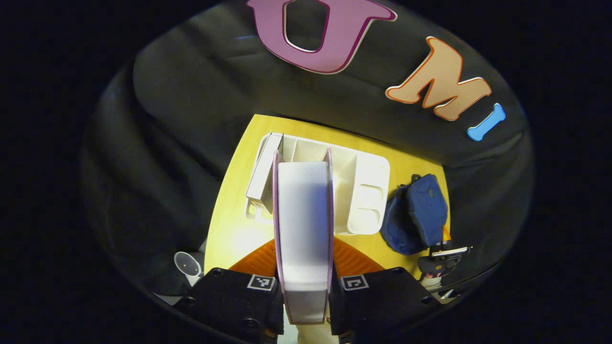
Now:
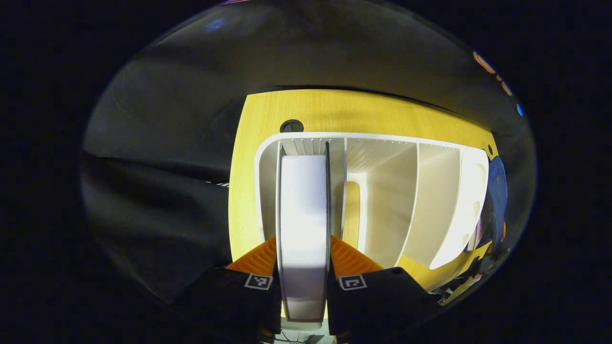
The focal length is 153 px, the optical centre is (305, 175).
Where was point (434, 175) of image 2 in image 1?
[350, 170]
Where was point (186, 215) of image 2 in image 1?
[176, 188]
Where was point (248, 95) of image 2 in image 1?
[255, 114]
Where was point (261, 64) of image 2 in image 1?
[271, 100]
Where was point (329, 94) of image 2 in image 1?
[304, 125]
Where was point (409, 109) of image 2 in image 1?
[357, 141]
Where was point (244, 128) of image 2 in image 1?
[248, 134]
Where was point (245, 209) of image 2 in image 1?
[233, 180]
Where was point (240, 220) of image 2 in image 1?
[227, 186]
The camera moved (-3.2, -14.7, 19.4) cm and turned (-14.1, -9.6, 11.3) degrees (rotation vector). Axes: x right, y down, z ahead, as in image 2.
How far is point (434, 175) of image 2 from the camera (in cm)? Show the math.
In image 1: (350, 170)
Lens distortion: too large to triangulate
Estimated depth ≈ 18.9 cm
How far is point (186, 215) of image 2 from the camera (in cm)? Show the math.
In image 1: (176, 188)
Lens distortion: too large to triangulate
Estimated depth ≈ 46.8 cm
